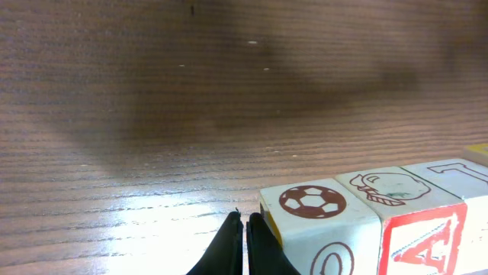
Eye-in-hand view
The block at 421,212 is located 61 mm from the end effector's fingertips.
